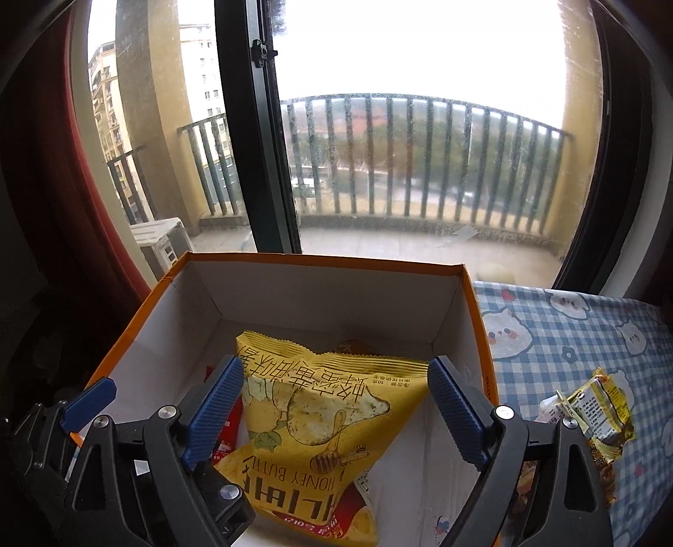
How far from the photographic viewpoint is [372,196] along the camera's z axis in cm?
52.6

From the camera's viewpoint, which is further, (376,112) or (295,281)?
(376,112)

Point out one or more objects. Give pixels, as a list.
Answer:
- table [580, 336]
- small wrapped snack [597, 408]
- window [420, 126]

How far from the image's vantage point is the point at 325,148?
468 millimetres

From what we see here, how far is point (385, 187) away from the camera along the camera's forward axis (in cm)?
50.4

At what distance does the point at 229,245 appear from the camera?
6.404ft

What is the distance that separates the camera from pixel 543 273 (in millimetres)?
525

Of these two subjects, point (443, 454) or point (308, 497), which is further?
point (443, 454)

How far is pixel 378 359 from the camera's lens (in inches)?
6.66

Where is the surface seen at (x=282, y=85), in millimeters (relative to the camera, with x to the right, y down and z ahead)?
(-102, -394, 380)

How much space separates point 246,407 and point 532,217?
638mm

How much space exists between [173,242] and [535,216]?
158.9cm

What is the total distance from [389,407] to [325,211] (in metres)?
0.499

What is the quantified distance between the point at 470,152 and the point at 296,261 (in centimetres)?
42.3

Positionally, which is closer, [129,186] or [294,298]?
[294,298]

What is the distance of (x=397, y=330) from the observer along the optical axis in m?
0.270

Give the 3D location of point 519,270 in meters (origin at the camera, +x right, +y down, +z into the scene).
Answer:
(0.472, -0.046, 0.542)

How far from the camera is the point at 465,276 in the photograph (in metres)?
0.197
